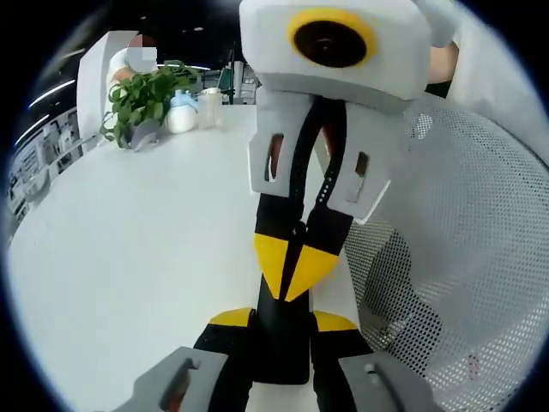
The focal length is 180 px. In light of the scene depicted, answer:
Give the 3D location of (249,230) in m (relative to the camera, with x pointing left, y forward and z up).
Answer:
(0.037, 0.193, -0.011)

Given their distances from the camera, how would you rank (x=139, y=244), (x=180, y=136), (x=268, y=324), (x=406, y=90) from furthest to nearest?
1. (x=180, y=136)
2. (x=139, y=244)
3. (x=268, y=324)
4. (x=406, y=90)

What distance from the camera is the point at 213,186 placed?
252 mm

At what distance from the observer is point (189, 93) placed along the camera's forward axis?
434 mm

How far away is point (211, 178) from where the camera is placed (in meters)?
0.272

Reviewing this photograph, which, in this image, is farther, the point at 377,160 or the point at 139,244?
the point at 139,244

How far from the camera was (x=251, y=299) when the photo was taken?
13.3 cm

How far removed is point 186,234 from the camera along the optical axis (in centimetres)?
17.7

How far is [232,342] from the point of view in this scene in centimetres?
6.8

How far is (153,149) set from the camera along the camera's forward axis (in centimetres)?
37.8

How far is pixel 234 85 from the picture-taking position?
4.548 feet

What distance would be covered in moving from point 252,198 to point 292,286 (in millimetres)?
151

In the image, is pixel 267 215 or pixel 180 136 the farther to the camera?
pixel 180 136

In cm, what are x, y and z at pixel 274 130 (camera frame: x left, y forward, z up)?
(0.5, 9.2, 4.9)

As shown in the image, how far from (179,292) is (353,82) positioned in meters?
0.182

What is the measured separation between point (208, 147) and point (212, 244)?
0.311 m

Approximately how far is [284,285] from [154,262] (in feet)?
0.430
